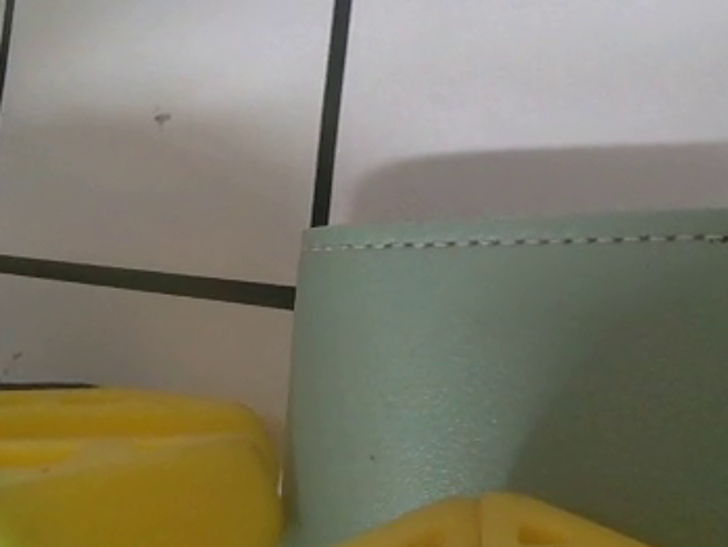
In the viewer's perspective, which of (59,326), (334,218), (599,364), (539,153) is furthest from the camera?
(59,326)

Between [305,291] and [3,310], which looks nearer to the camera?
[305,291]

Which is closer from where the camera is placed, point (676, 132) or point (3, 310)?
point (676, 132)

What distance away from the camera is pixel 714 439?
83mm

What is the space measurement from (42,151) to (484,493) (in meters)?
0.137

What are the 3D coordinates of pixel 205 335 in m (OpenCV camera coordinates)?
(-0.028, 0.011, 0.153)

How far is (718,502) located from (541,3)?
73 millimetres

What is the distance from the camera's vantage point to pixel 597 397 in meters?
0.090

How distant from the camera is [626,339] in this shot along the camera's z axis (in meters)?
0.089

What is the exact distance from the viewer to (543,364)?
94mm

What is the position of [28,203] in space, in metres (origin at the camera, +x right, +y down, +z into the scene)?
(-0.073, -0.015, 0.189)

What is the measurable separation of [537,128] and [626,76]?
1.5 centimetres

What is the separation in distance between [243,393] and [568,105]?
2.93 inches

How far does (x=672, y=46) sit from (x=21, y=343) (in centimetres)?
14.6

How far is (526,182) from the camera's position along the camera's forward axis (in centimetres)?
11.7

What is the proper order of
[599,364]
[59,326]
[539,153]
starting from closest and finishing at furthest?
[599,364] < [539,153] < [59,326]

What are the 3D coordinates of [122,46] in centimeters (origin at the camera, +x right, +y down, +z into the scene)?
(-4.9, -4.7, 17.4)

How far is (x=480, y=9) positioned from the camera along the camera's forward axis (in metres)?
0.123

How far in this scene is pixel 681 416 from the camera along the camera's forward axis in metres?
0.085

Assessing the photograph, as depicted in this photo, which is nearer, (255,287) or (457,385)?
(457,385)

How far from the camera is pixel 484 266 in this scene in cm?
10.0

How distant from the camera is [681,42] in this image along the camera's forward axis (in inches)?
4.10
